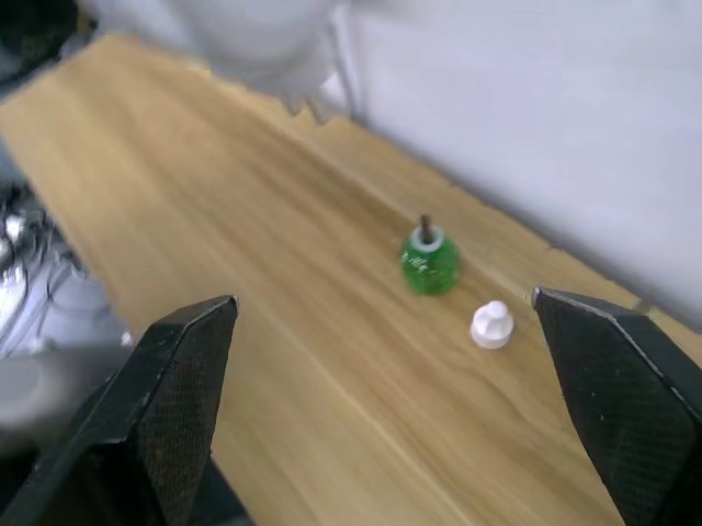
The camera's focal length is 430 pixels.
For a person standing where the camera is and facing the same way, which hand, right or left, is nearer to the white cap at pixel [494, 323]?
Right
Measuring distance in pixels from the image's bottom edge, which of the brown wick or the white cap at pixel [494, 323] is closer?
The white cap
If the white cap at pixel [494, 323] were knocked straight sideways toward the farther of the photo's left and right edges, which edge would it head for, right or left?
Left
